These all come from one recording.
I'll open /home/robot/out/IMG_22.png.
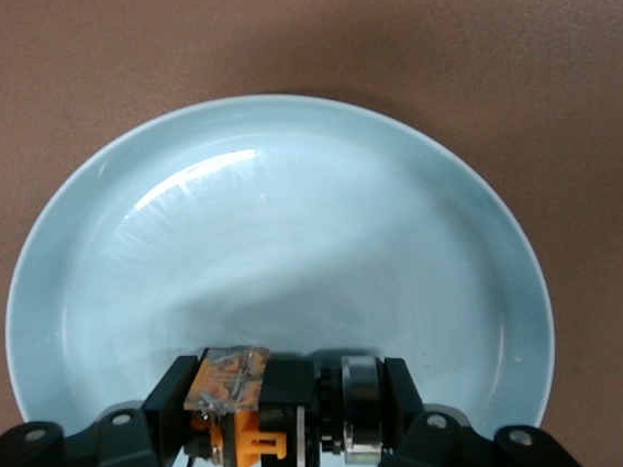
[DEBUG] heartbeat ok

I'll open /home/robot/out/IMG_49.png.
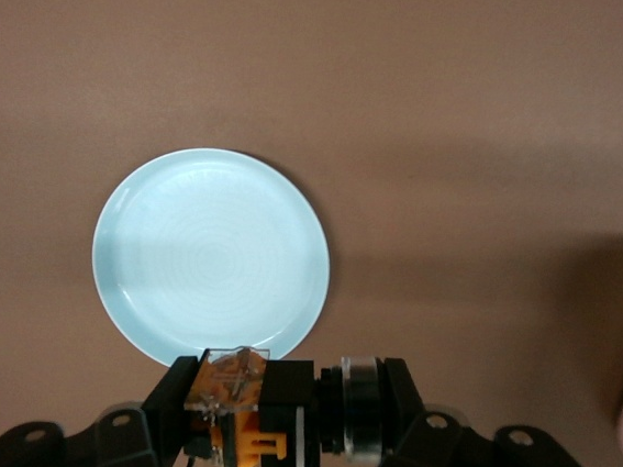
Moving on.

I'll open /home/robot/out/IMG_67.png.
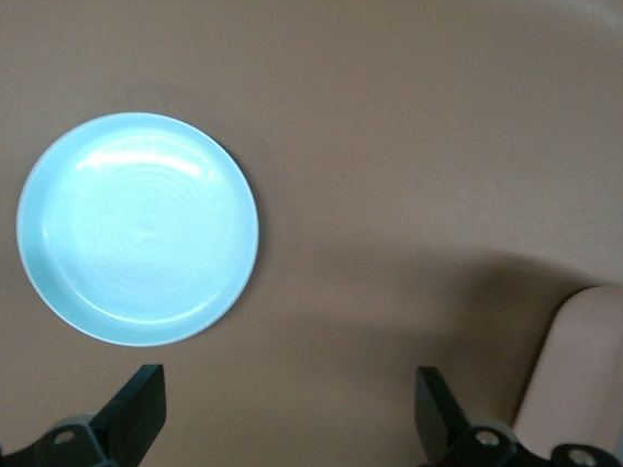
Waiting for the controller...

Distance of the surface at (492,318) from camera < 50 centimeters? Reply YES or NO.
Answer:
YES
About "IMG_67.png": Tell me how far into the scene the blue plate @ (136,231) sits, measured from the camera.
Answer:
The blue plate @ (136,231) sits about 35.0 centimeters away.
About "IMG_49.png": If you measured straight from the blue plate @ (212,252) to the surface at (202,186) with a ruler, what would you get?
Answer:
My estimate is 5.4 centimeters.
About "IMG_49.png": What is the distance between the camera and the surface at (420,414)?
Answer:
Around 11.7 centimeters.
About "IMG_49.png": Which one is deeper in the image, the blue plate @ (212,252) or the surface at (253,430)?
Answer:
The blue plate @ (212,252) is more distant.
